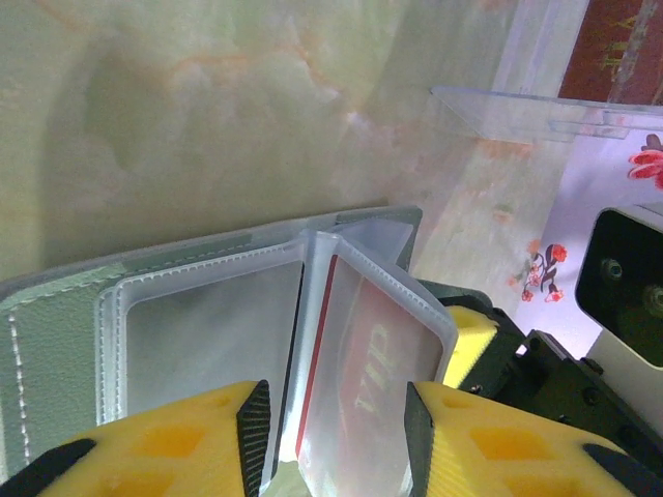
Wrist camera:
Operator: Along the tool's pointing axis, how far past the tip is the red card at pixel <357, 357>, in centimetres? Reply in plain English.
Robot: Only counting the approach direction, the red card at pixel <357, 357> is forward of the fingertip plane by 2.8 cm.
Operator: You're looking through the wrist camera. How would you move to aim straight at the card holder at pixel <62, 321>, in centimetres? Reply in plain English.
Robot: The sideways and vertical offset from the gripper's axis to the card holder at pixel <62, 321> is 5.3 cm to the left and 2.2 cm up.
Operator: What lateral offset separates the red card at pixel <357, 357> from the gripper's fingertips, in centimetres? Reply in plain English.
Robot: Measured left/right from the fingertips, the red card at pixel <357, 357> sits 0.7 cm to the right.
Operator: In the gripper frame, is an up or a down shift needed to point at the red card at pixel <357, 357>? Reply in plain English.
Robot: In the gripper's own frame, pointing straight at the red card at pixel <357, 357> requires the gripper to move down.
